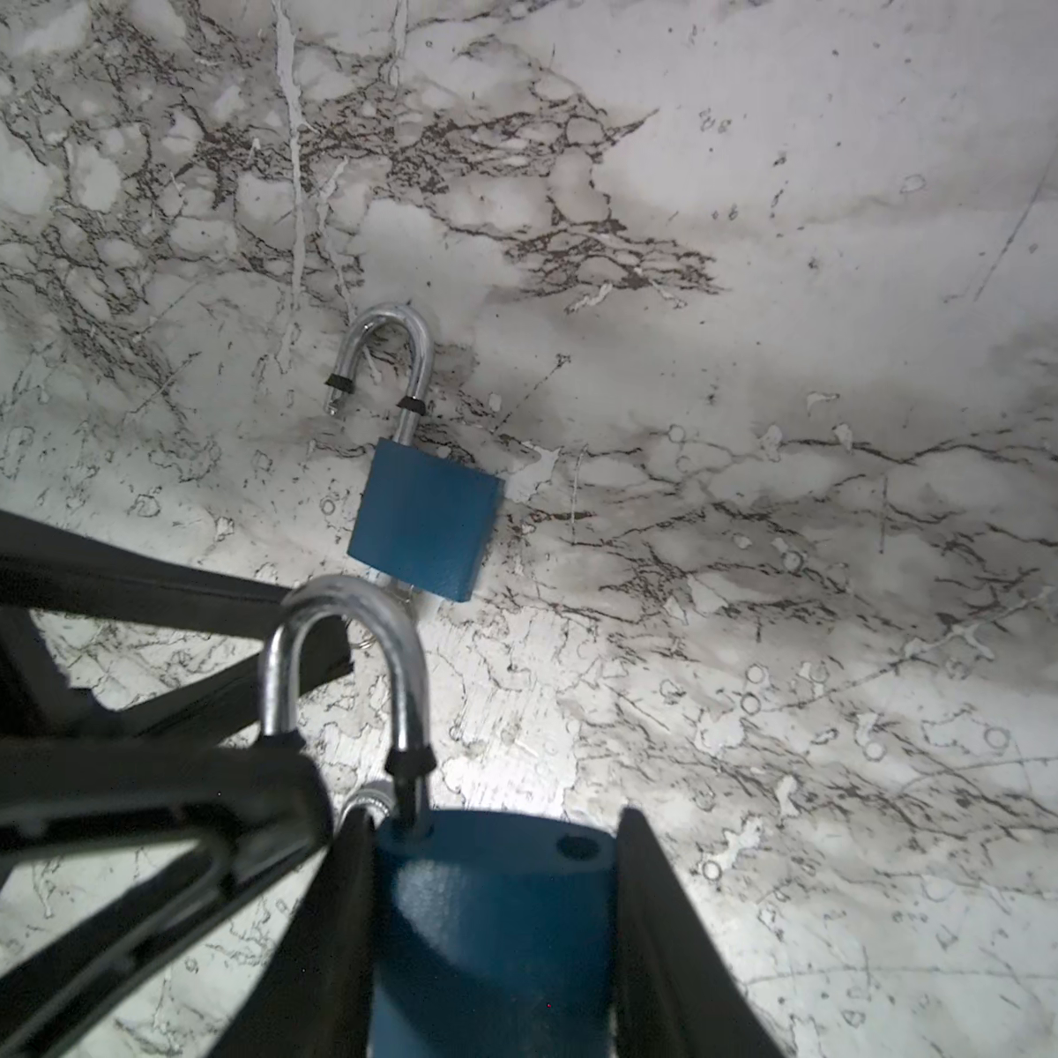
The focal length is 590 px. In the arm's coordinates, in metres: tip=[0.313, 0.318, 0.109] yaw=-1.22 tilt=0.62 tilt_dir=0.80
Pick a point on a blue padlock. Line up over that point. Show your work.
Blue padlock: pixel (490, 924)
Where the gripper would land: (500, 845)
Error right in the image ≈ 0.003 m
Error up in the image ≈ -0.004 m
Image right, in the arm's axes = (cos(yaw), sin(yaw)) = (cos(-1.22), sin(-1.22)) = (0.344, -0.939)
Image up, in the arm's axes = (-sin(yaw), cos(yaw)) = (0.939, 0.344)
Move = error right × image right + error up × image up = 0.003 × (0.344, -0.939) + (-0.004) × (0.939, 0.344) = (-0.003, -0.004) m
Target = tip + move = (0.313, 0.318) + (-0.003, -0.004) = (0.310, 0.314) m
Length of the move = √((-0.003)² + (-0.004)²) = 0.005 m
Lined up to begin with (within 0.02 m)? 0.005 < 0.02, so yes
